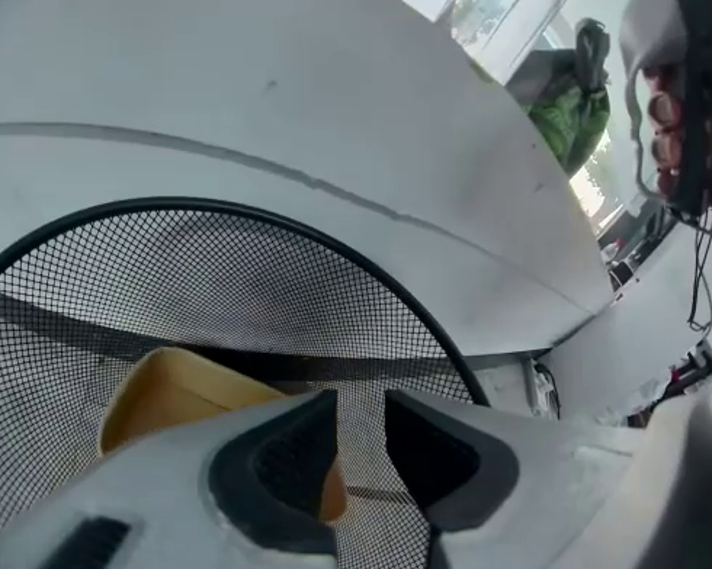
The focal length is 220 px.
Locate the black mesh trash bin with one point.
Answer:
(188, 264)

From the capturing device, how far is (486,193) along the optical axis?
130 mm

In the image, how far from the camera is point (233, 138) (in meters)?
0.085

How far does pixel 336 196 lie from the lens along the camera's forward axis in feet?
0.392

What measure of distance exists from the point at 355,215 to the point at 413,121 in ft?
0.204

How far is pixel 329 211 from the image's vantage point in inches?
4.96

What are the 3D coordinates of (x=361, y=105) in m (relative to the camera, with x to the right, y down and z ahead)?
(0.002, -0.083, 0.085)

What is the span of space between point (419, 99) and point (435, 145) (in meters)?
0.027

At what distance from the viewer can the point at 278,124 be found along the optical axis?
85 millimetres

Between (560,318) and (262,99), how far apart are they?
61.5 cm

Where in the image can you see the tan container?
(163,389)

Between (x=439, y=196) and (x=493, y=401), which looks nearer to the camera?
(x=439, y=196)

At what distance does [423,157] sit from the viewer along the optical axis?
0.354ft

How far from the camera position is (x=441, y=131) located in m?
0.097

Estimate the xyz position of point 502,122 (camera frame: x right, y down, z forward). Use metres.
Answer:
(0.083, -0.093, 0.094)

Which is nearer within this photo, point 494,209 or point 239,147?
point 239,147

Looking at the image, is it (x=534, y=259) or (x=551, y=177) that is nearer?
(x=551, y=177)

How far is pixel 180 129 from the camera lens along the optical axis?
0.075 meters

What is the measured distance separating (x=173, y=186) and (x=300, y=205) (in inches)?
2.85
